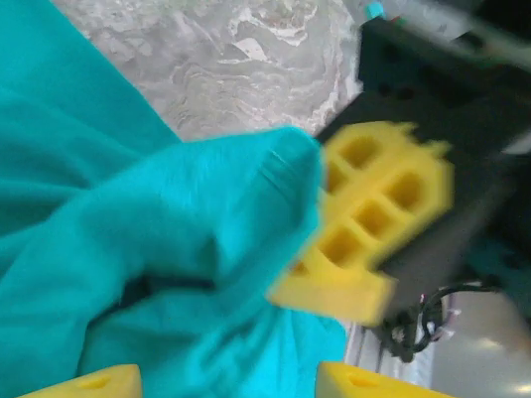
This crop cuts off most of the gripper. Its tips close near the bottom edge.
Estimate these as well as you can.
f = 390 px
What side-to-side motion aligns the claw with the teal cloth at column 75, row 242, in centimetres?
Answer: Left by 4.3 cm.
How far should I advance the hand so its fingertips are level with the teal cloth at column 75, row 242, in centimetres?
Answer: Roughly 3.1 cm.
